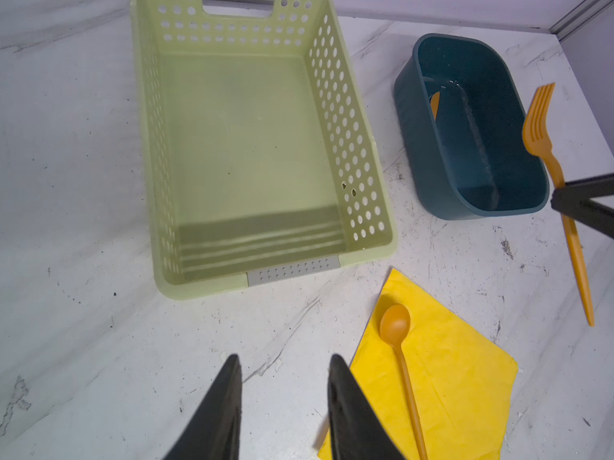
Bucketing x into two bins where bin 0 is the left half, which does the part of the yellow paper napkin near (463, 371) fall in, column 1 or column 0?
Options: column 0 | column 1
column 1

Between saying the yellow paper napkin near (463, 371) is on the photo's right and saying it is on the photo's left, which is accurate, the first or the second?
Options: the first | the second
the first

